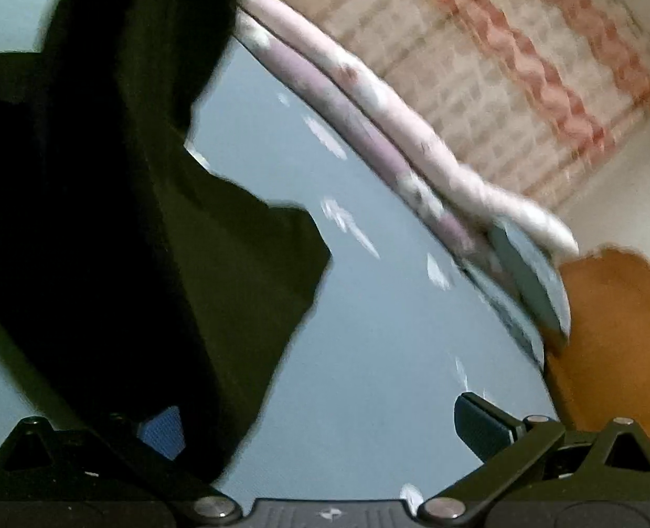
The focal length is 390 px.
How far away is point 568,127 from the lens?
6.732ft

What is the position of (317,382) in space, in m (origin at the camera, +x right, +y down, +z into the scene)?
(-0.006, 0.091, 0.292)

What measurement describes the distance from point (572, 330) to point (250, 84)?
3.912ft

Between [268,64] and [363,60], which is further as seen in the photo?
[363,60]

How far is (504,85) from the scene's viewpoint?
211.1 centimetres

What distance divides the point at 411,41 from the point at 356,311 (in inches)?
93.77

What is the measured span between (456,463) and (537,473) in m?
0.340

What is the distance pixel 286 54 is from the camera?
42.84 inches

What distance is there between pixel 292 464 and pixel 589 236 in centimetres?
215.7

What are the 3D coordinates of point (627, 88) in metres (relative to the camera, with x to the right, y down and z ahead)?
(1.981, -1.239, 1.825)

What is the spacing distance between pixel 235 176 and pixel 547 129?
93.89 inches

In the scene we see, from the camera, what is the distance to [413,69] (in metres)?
2.245

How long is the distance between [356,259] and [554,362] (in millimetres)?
880

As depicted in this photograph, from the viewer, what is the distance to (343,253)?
50.2cm

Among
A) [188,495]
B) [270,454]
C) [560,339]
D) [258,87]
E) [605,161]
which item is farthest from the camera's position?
[605,161]

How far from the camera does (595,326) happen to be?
3.356ft

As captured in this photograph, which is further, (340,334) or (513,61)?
(513,61)

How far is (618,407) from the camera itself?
0.686 metres

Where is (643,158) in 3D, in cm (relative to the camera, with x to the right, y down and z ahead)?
(202.9, -75.1, 183.2)

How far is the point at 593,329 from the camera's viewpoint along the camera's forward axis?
1021 millimetres

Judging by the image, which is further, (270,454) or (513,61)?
(513,61)

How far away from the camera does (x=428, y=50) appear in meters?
2.184

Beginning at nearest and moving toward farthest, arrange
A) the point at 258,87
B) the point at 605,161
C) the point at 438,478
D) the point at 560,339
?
1. the point at 438,478
2. the point at 258,87
3. the point at 560,339
4. the point at 605,161
